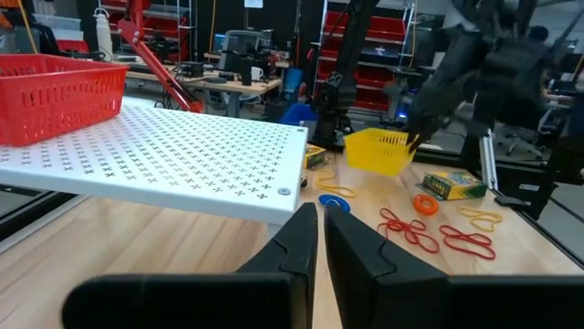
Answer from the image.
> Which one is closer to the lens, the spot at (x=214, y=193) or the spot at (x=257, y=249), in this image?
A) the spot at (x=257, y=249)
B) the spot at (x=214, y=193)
B) the spot at (x=214, y=193)
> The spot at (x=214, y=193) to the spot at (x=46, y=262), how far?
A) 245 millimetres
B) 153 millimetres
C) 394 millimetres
A) 245 millimetres
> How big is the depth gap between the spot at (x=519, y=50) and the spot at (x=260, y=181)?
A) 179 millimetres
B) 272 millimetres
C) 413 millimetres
A) 179 millimetres
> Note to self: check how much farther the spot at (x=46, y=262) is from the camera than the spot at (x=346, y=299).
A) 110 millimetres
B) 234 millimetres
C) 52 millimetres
B) 234 millimetres
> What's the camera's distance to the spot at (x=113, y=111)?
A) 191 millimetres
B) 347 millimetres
B) 347 millimetres
